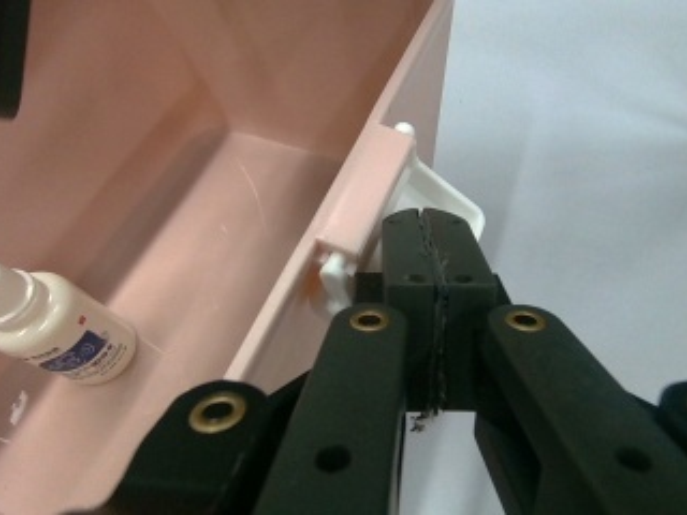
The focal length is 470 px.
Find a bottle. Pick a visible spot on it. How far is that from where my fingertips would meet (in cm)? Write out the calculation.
Where the fingertips would meet: pixel (411, 237), depth: about 10.8 cm
Bottle: pixel (44, 322), depth: about 15.8 cm
Forward = object depth - fingertip depth = 15.8 - 10.8 = 5.0 cm
Right of the fingertips: about -12.3 cm
Down from the fingertips: about 2.7 cm
Distance = sqrt(forward^2 + right^2 + down^2) = sqrt(5.0^2 + (-12.3)^2 + 2.7^2) = 13.5 cm
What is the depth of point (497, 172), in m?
0.26
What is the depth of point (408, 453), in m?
0.19
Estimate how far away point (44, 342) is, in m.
0.16
